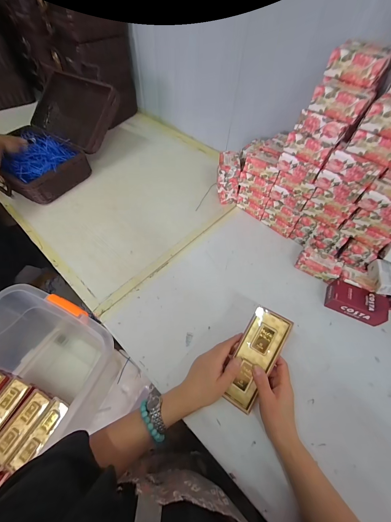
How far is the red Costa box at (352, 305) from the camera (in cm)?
48.8
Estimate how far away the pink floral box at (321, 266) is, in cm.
54.2
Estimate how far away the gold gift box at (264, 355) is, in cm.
38.4
